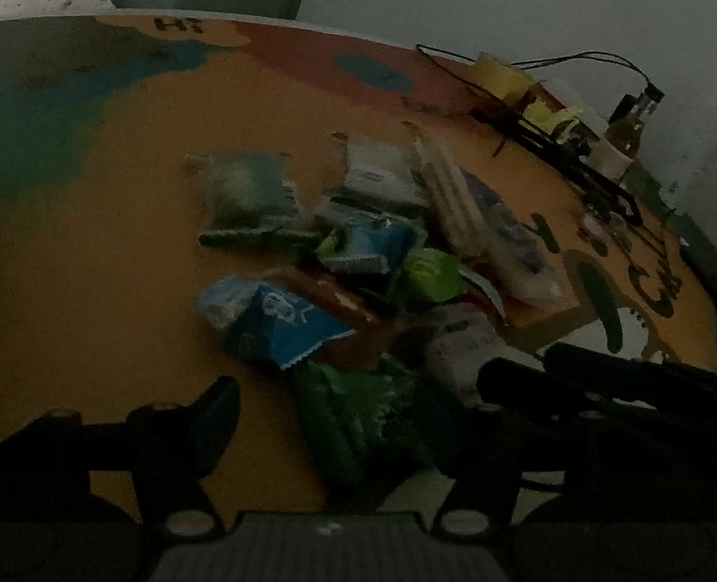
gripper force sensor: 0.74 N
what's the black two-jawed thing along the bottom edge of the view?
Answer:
the gripper
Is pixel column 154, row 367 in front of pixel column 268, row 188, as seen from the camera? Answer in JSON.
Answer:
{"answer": true}
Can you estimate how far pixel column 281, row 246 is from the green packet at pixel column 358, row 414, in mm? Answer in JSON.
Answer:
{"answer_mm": 109}
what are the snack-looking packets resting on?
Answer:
a painted orange tabletop
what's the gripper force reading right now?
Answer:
The gripper force sensor reads 0.74 N.
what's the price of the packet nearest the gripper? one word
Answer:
Unknown
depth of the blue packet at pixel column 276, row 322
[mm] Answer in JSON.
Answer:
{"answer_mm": 167}
